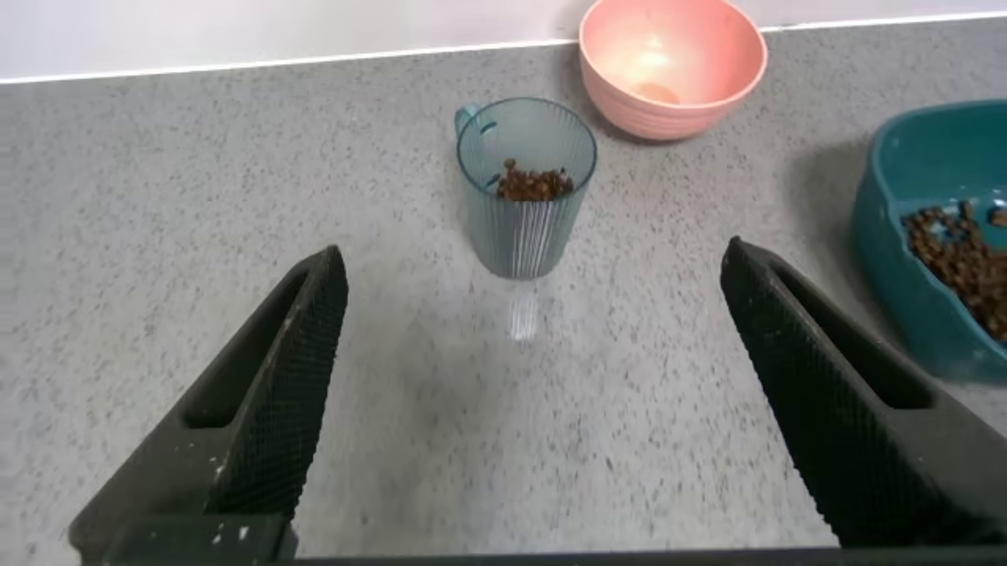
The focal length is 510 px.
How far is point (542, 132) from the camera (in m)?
0.335
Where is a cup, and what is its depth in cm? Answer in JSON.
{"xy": [527, 213], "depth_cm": 29.5}
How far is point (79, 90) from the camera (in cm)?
48.6
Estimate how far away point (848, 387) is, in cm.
8.0
